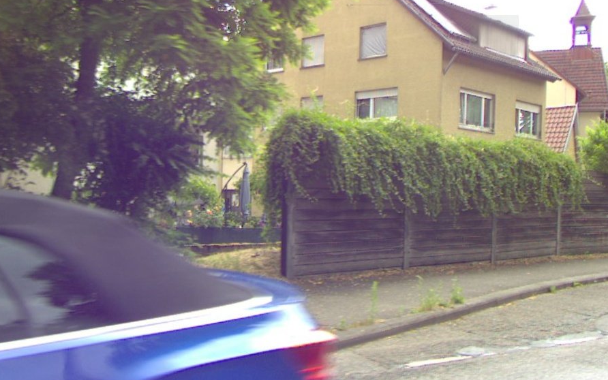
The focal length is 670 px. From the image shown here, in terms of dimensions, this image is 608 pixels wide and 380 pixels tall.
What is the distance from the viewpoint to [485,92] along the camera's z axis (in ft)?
96.9

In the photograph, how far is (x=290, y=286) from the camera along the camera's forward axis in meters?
2.33

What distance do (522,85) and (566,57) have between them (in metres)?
26.3

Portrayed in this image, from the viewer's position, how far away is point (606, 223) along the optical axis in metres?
19.2

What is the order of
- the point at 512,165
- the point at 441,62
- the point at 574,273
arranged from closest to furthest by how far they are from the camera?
the point at 574,273 → the point at 512,165 → the point at 441,62

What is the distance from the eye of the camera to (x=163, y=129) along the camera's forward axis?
29.3 feet

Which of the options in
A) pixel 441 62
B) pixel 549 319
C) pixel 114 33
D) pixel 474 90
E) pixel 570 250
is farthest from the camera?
pixel 474 90

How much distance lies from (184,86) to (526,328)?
528 centimetres

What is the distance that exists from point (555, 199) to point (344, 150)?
8223 millimetres

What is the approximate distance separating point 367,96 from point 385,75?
116 centimetres

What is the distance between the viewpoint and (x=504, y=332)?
812 cm

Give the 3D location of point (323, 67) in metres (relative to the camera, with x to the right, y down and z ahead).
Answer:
(0.72, -4.98, 29.21)

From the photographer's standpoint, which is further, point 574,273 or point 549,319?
point 574,273

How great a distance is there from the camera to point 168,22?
17.4ft

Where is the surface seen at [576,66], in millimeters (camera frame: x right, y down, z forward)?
(19914, -8876, 54701)

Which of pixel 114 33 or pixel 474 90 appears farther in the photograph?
pixel 474 90

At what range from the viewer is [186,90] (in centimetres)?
1049

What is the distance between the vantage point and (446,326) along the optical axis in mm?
7972

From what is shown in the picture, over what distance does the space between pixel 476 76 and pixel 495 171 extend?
14841 mm

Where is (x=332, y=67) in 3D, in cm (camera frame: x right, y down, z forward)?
(107, -494, 2901)

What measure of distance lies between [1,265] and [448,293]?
7.95 m

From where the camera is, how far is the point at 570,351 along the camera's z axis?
725 centimetres
